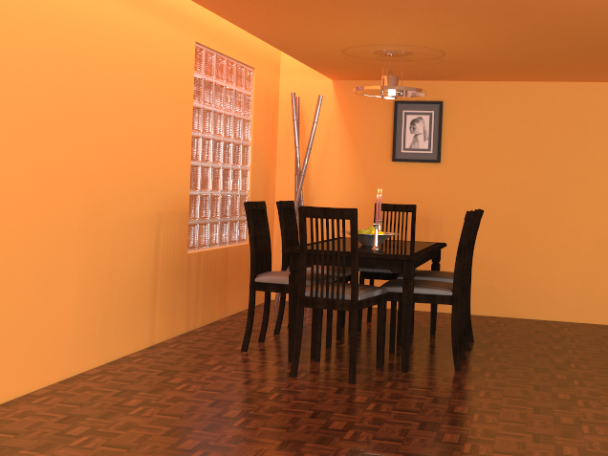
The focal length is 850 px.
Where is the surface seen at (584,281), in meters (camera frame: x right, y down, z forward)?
(2.00, 0.38, 6.01)

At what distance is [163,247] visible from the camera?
4690 millimetres

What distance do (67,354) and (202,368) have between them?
25.5 inches

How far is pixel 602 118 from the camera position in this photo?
593 cm

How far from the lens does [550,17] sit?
3.86 metres

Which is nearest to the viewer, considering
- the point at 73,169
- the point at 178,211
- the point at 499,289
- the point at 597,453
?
the point at 597,453

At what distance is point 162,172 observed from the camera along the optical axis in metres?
4.62

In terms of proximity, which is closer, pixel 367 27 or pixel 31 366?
pixel 31 366

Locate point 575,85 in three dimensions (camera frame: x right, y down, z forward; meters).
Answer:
(1.94, -1.01, 5.97)

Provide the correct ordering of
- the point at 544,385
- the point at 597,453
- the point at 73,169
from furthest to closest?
the point at 544,385
the point at 73,169
the point at 597,453

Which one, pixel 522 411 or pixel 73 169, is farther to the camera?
pixel 73 169

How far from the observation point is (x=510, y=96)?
610 centimetres

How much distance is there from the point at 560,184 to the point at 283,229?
2.20 m

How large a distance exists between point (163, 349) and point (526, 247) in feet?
9.43

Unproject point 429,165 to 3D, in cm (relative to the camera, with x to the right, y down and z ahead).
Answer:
(93, -46, 627)

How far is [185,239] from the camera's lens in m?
4.98

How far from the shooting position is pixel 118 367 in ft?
13.3

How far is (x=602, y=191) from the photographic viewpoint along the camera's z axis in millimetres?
5950

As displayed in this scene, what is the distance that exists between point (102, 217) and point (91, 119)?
47 cm

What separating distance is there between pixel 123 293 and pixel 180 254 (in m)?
0.69

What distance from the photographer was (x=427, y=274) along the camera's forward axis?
4859mm

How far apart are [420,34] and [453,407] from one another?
1.98m

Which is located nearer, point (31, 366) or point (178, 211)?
point (31, 366)
